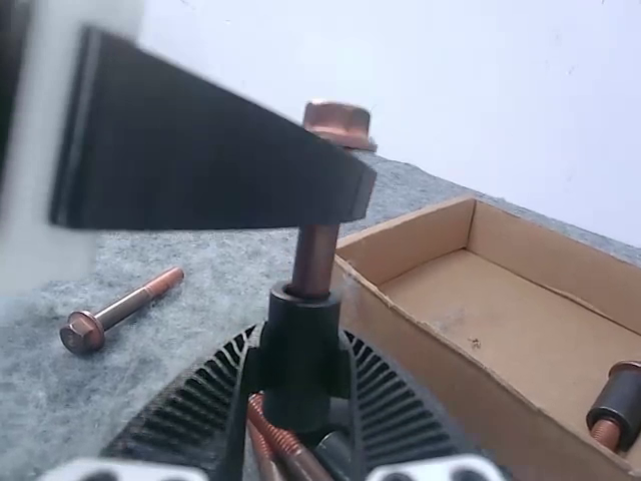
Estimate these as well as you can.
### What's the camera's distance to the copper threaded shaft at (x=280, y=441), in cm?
17.4 cm

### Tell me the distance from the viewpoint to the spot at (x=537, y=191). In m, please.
0.421 m

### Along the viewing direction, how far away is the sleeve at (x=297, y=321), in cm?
10.8 cm

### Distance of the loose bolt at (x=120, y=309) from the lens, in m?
0.231 m

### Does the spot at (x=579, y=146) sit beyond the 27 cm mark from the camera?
yes

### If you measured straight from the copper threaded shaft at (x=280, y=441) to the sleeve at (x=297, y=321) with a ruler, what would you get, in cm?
8.9 cm

